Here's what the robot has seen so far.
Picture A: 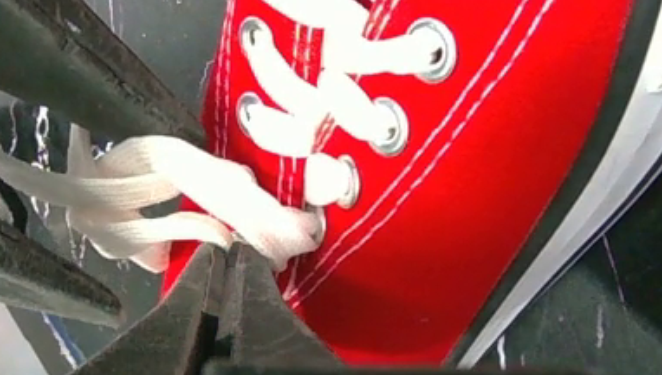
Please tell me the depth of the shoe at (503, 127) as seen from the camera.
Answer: roughly 11.6 centimeters
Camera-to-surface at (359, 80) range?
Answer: roughly 12.9 centimeters
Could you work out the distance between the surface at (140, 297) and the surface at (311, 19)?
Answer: roughly 21.5 centimeters
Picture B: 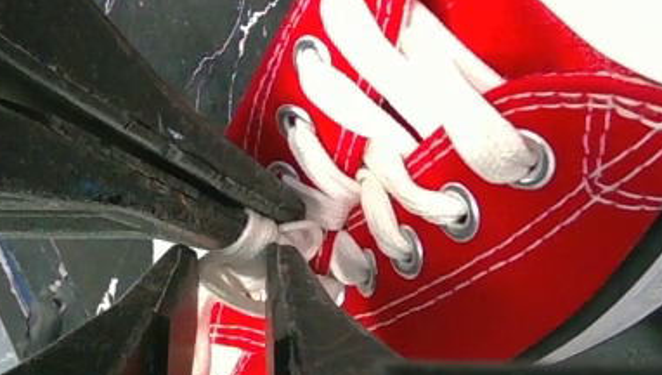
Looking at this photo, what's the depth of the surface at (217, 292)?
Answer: roughly 15.8 centimeters
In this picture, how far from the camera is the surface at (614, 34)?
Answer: roughly 10.3 centimeters
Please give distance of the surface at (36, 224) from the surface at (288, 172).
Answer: roughly 5.5 centimeters
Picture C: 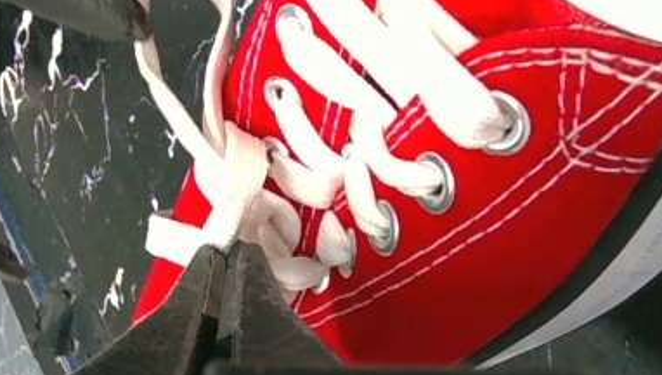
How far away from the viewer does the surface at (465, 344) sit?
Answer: roughly 13.7 centimeters
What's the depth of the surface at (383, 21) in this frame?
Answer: roughly 12.6 centimeters
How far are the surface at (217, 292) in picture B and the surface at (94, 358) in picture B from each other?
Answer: roughly 7.3 centimeters
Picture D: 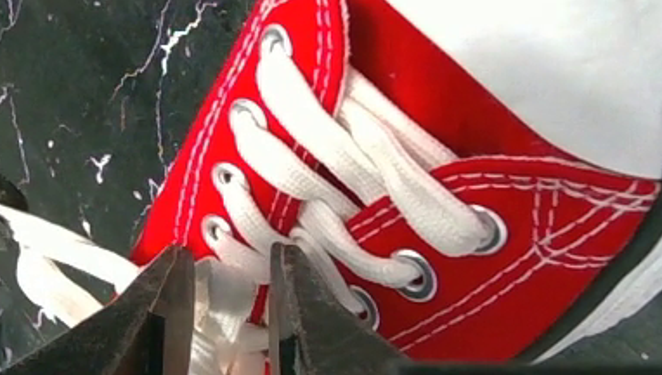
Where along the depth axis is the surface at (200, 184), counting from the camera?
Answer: roughly 15.7 centimeters
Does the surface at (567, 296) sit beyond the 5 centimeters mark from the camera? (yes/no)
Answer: yes
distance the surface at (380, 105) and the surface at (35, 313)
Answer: roughly 27.6 centimeters
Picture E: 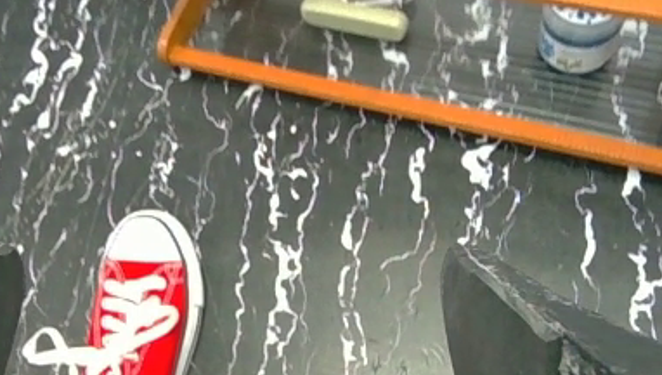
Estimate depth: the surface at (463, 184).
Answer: roughly 67.0 centimeters
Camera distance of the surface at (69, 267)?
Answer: roughly 68.8 centimeters
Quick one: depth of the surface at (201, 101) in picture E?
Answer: roughly 74.8 centimeters
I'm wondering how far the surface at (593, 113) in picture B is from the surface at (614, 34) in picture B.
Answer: roughly 1.1 centimeters
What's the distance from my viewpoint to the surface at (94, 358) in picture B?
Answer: roughly 8.5 centimeters
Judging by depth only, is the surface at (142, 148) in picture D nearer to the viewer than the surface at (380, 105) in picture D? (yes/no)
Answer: no
